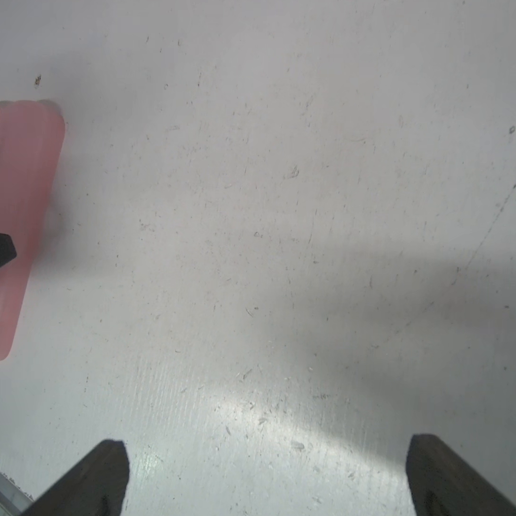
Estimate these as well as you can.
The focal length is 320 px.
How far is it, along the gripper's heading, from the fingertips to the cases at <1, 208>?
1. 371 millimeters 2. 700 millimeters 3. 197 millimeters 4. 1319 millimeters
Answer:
3
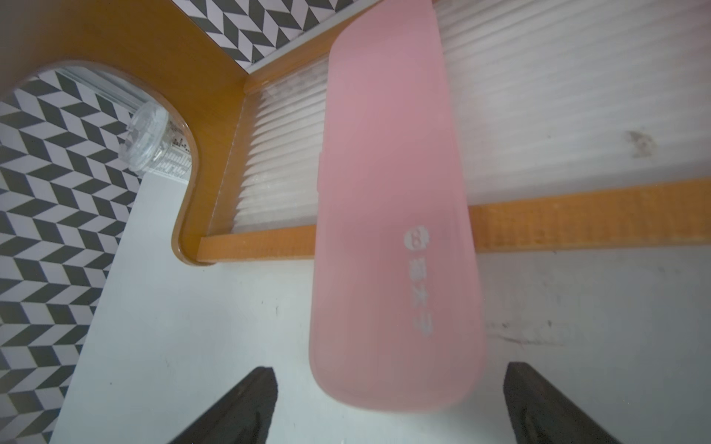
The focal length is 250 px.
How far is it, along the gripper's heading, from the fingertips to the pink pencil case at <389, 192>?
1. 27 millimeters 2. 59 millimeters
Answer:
2
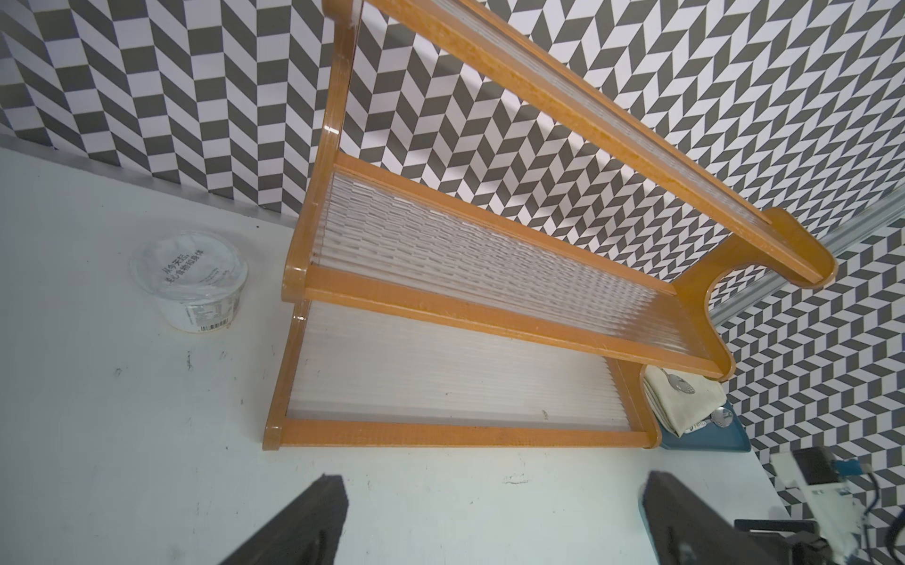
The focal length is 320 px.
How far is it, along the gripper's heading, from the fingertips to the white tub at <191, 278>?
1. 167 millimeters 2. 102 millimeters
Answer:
1
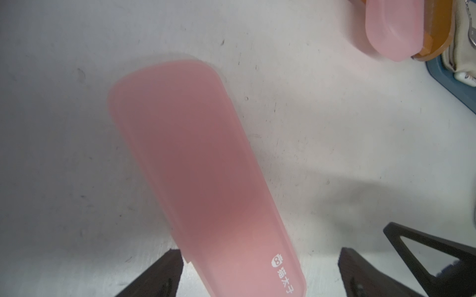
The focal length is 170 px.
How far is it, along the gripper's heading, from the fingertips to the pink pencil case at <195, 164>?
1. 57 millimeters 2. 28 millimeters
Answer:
1
